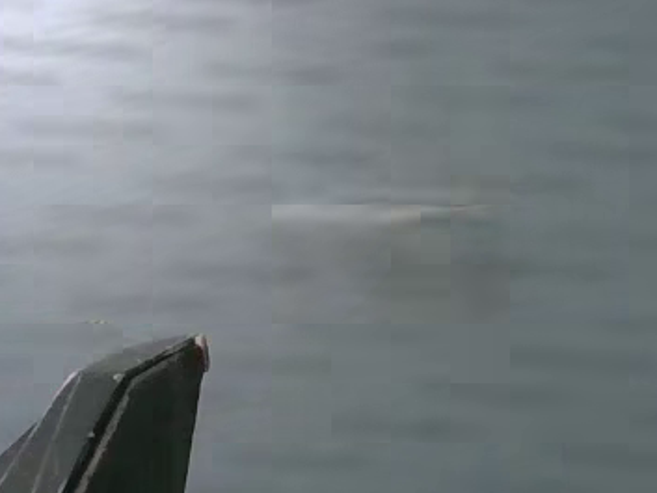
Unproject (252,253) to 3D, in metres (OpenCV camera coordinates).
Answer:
(-0.025, 0.003, 0.251)

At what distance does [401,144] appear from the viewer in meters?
0.258

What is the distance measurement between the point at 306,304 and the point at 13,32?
0.141 meters

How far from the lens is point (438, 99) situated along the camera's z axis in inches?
10.28

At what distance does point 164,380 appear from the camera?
0.089 meters

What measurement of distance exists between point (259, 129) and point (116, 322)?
0.082m

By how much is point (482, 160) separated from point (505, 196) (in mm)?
15

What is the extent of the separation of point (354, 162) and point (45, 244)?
4.25 inches

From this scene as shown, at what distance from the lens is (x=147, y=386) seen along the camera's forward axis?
0.273ft

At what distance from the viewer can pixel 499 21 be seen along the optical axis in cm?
26.8

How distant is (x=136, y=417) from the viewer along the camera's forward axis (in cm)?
7.9

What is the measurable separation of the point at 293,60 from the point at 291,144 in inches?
1.23

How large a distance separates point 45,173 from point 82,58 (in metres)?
0.043

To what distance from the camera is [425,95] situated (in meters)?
0.262

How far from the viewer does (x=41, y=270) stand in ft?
0.831

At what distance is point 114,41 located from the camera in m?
0.269

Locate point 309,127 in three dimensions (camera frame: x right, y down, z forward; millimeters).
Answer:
(-6, -41, 260)

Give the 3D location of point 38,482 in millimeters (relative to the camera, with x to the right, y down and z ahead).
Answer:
(-26, 22, 67)
